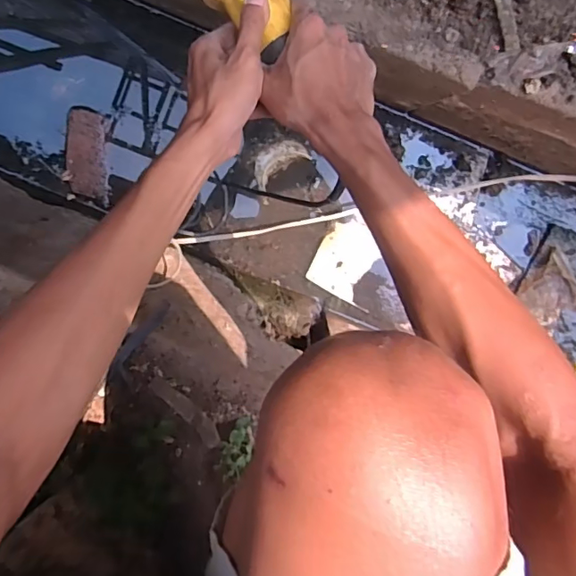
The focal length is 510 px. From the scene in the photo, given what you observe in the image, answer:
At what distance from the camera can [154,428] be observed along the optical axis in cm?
62.2

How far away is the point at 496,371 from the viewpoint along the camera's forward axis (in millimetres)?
330

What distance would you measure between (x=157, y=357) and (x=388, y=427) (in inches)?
17.73

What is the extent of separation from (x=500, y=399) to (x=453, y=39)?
383 millimetres

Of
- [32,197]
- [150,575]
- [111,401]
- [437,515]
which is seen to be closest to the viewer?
[437,515]

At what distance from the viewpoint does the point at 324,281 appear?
0.934m

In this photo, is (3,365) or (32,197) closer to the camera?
(3,365)

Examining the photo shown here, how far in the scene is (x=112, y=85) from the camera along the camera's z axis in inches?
95.44

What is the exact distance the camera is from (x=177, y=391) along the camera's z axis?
2.049 feet

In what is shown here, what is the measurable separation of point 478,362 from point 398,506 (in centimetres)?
15.7

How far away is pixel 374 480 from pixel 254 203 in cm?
72.5

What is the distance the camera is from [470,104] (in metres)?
0.657

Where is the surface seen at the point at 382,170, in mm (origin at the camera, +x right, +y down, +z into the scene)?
(69, -89, 366)

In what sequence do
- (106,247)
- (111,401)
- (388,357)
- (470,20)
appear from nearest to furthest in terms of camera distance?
(388,357) → (106,247) → (470,20) → (111,401)

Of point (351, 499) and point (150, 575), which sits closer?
point (351, 499)

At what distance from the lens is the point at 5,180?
0.843 metres

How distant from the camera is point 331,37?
0.394 metres

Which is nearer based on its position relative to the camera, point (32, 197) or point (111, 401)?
point (111, 401)

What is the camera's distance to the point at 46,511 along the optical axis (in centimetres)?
55.5

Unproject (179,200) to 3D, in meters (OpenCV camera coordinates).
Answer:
(-0.085, -0.070, 0.387)

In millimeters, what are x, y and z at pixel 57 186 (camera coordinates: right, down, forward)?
(-412, -186, 878)

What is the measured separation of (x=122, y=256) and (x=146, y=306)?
0.291 meters
